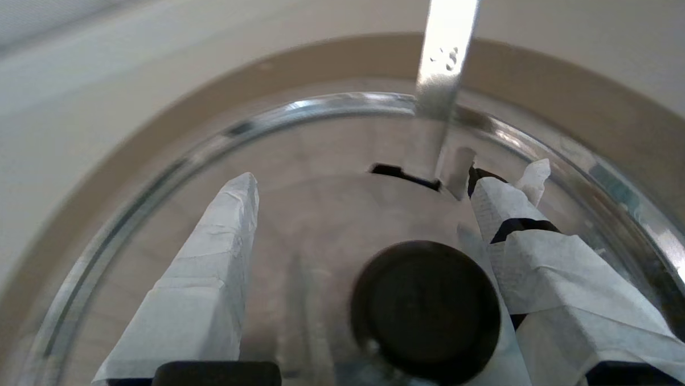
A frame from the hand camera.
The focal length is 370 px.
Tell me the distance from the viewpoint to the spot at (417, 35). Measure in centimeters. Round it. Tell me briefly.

The spot at (417, 35) is at a depth of 20 centimeters.

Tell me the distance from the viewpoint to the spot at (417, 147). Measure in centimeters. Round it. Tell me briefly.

The spot at (417, 147) is at a depth of 16 centimeters.

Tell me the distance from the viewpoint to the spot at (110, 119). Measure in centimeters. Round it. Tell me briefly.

The spot at (110, 119) is at a depth of 21 centimeters.

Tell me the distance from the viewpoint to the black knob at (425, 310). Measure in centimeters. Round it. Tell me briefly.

The black knob at (425, 310) is at a depth of 11 centimeters.

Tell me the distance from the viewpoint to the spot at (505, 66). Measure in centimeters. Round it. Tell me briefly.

The spot at (505, 66) is at a depth of 18 centimeters.

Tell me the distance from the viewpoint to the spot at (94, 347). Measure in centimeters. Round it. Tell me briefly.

The spot at (94, 347) is at a depth of 15 centimeters.

